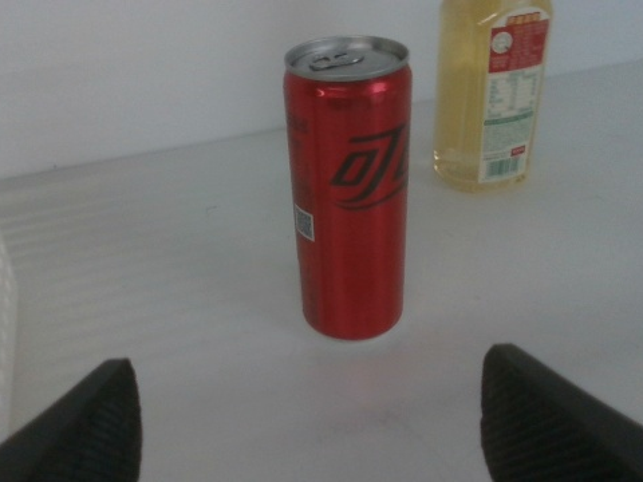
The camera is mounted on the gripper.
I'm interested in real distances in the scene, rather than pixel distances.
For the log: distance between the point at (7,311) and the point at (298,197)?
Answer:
170 mm
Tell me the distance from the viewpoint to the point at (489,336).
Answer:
317 mm
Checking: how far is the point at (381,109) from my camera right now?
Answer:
233 mm
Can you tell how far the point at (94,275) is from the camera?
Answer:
381 mm
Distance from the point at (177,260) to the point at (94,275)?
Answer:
53 mm
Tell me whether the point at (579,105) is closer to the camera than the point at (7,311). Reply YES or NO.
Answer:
NO
